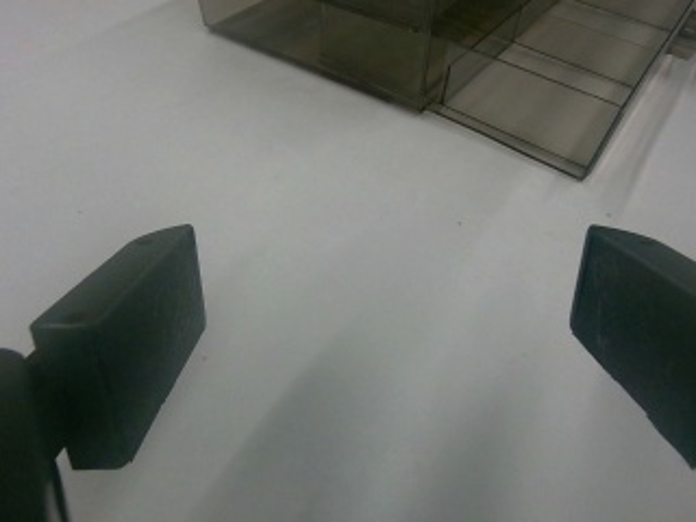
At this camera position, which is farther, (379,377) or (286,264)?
(286,264)

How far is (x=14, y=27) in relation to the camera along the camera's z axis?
10.27 inches

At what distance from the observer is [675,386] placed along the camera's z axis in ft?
0.218

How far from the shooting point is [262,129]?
0.199 meters

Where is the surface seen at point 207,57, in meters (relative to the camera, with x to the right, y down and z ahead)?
(-0.071, -0.103, 0.238)

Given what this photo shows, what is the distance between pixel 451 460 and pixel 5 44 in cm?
29.3

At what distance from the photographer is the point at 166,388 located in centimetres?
8.4

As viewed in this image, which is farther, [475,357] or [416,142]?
[416,142]

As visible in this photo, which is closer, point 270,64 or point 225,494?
point 225,494

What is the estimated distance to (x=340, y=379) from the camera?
0.126m

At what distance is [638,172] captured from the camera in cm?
18.0

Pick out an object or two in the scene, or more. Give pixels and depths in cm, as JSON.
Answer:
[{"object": "box", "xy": [416, 51], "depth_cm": 18.2}]

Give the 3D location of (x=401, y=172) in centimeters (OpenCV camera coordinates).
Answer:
(2.0, -3.4, 18.1)

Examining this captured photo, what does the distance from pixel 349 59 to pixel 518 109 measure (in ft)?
0.255

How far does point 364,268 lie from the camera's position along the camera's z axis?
150 millimetres

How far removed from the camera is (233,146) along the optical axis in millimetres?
191

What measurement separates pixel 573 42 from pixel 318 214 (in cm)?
18.4

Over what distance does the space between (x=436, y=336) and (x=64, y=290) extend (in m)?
0.113
